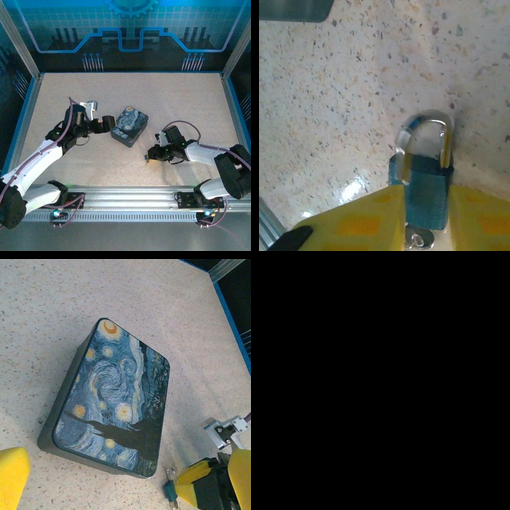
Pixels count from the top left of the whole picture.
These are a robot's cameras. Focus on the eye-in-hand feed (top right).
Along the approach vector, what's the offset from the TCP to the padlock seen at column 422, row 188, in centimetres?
About 0.5 centimetres.
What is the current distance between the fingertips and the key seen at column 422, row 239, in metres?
The key seen at column 422, row 239 is 0.026 metres away.
